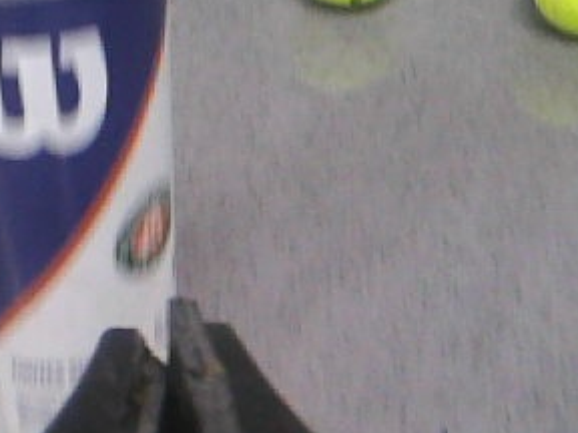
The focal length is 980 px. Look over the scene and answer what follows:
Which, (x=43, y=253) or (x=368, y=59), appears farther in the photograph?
(x=368, y=59)

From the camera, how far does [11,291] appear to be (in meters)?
0.27

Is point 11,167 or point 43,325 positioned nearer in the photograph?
point 11,167

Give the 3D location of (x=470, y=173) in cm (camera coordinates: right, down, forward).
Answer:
(8.6, -2.1, 48.9)

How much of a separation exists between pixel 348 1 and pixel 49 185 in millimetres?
383

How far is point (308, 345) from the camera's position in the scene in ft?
1.32

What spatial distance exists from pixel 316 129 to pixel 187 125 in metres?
0.07

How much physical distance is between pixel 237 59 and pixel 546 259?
8.42 inches

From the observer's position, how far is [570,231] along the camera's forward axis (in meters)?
0.46

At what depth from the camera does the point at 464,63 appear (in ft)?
1.85

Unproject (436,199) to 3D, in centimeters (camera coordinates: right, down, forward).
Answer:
(6.8, -0.8, 47.4)

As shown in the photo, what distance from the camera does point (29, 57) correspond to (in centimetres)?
21.5

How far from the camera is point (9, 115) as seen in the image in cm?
22.4

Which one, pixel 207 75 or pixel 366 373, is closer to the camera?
pixel 366 373

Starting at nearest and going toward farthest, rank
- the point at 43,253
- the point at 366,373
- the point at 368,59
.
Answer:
the point at 43,253 → the point at 366,373 → the point at 368,59

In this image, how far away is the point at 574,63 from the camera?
1.852 ft

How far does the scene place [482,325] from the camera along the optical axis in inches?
16.31

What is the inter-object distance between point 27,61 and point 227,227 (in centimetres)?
24.6

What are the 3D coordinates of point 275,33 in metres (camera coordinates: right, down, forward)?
(-0.008, -0.110, 0.589)

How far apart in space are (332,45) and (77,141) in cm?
36.3

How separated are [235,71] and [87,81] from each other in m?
0.34

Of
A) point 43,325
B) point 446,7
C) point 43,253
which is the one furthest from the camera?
point 446,7

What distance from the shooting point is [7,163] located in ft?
0.77
